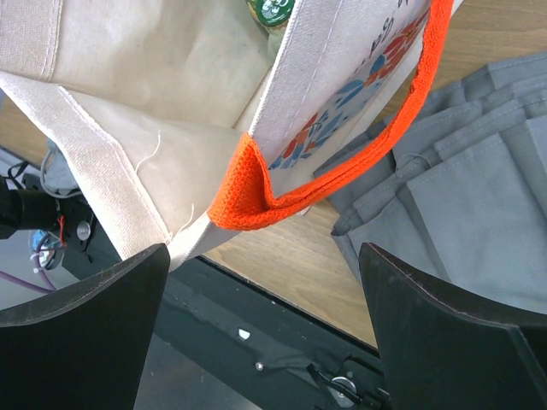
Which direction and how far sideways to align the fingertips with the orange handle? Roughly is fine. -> The sideways correction needed to align the end effector with the orange handle is 5 mm left.
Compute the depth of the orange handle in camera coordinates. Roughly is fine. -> Relative to the camera, the orange handle sits at a depth of 128 mm.
